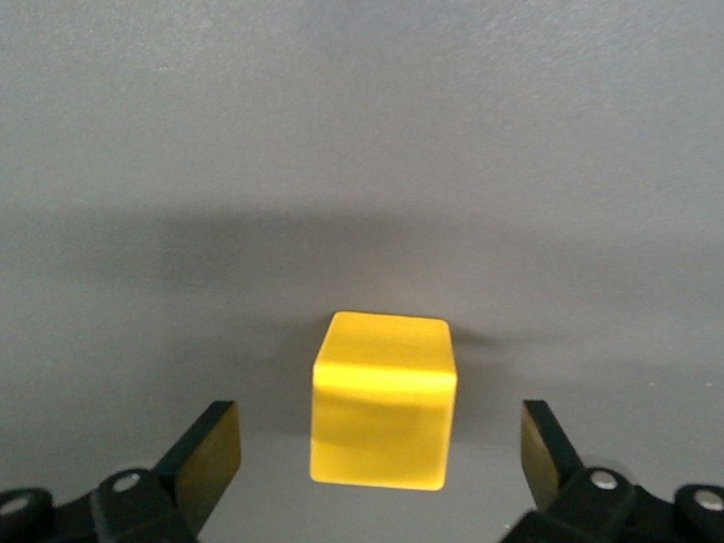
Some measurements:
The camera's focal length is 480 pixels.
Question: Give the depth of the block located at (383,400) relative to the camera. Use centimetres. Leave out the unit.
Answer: 15.6

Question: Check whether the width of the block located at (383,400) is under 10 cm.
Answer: Yes

